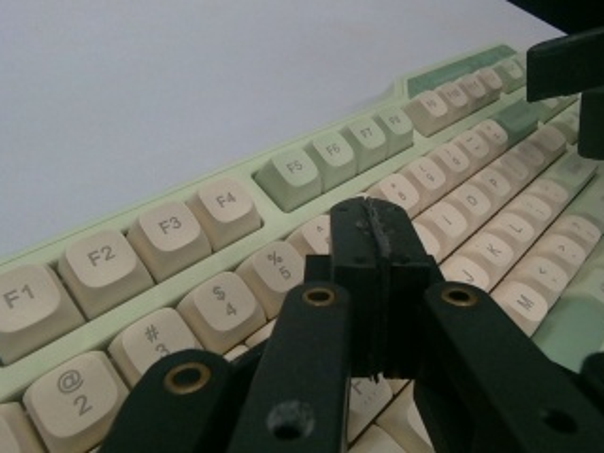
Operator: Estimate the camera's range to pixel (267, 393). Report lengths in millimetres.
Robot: About 51 millimetres.
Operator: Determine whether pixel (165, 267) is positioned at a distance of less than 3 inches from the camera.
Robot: No.
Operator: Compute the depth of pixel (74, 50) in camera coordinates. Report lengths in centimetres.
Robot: About 22.6 centimetres.
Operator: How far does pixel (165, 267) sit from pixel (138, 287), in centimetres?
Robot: About 0.8 centimetres.
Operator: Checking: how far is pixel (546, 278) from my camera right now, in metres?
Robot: About 0.141 metres.
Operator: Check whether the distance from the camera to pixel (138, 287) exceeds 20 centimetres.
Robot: No.
